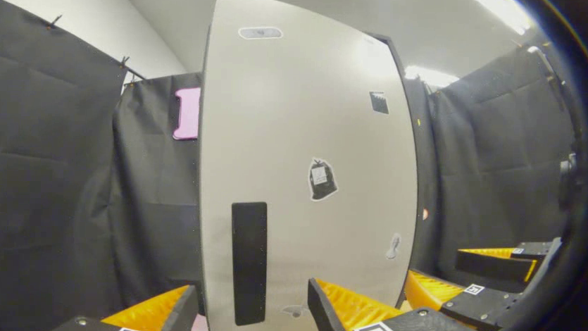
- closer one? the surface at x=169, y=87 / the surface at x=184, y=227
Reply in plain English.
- In the comparison between the surface at x=169, y=87 and the surface at x=184, y=227, the closer to the camera is the surface at x=184, y=227.
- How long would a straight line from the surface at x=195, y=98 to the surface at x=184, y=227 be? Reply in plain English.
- The distance from the surface at x=195, y=98 to the surface at x=184, y=227 is 75.9 cm.
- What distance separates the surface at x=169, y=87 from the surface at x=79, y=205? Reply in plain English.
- The surface at x=169, y=87 and the surface at x=79, y=205 sit about 87.1 cm from each other.
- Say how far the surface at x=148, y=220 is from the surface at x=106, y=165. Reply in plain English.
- The direct distance between the surface at x=148, y=220 and the surface at x=106, y=165 works out to 39.3 cm.
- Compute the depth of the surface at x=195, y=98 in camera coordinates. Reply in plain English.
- The surface at x=195, y=98 sits 107.3 cm from the camera.
